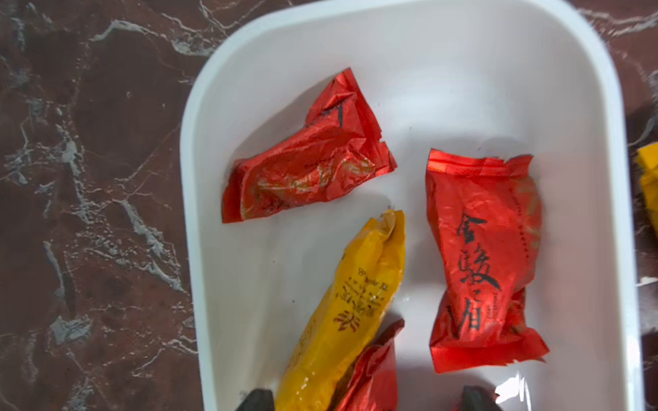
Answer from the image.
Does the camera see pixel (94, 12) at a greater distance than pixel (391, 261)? Yes
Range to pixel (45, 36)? 243 mm
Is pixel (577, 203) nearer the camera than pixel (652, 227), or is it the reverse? Pixel (577, 203)
